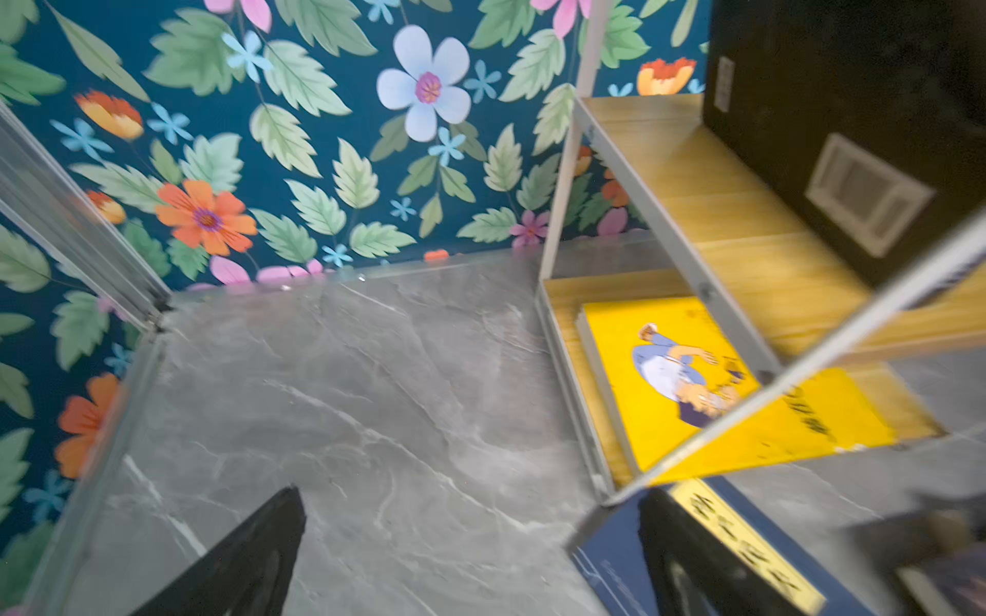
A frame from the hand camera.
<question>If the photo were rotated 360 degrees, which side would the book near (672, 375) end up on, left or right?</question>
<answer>Right</answer>
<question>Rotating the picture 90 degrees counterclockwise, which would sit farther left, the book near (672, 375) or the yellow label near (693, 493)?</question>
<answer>The book</answer>
